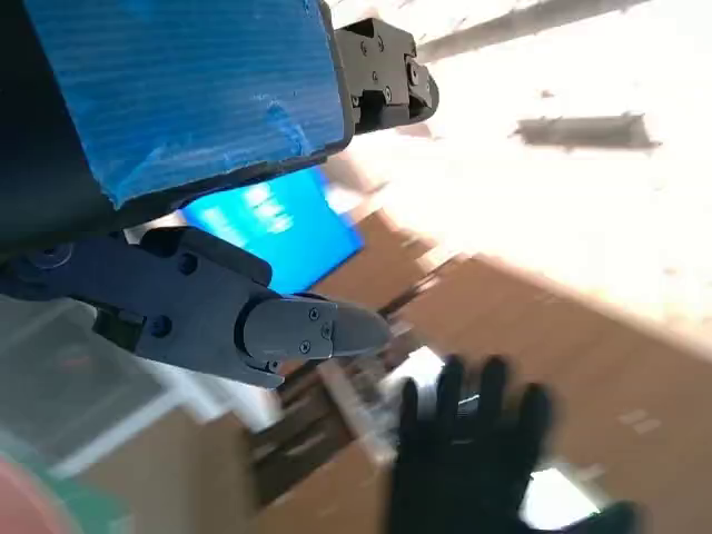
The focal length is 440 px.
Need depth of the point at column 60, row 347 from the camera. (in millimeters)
The camera is 1210 millimeters from the point at column 60, row 347.
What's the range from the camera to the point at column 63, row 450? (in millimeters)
Around 1250 millimeters.
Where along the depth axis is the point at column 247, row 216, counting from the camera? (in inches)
It's 46.3 inches away.
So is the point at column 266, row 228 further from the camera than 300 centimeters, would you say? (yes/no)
No.
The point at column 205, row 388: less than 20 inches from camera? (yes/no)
No.
